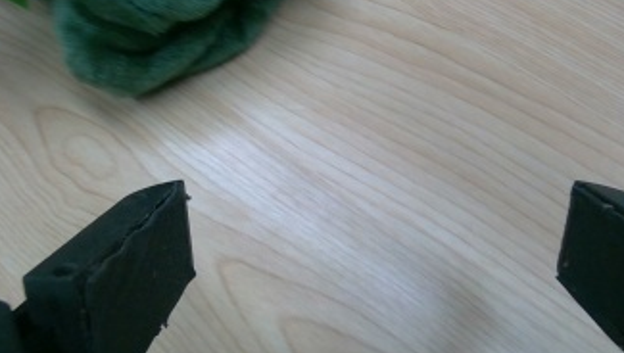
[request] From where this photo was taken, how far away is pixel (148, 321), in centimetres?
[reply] 7.6 cm
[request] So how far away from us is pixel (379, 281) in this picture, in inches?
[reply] 5.3 in
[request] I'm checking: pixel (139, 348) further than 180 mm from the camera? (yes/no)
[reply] no
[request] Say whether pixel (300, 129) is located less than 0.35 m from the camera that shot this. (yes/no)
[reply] yes
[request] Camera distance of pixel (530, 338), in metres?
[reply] 0.124 m
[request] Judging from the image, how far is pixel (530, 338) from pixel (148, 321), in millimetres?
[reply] 110 mm
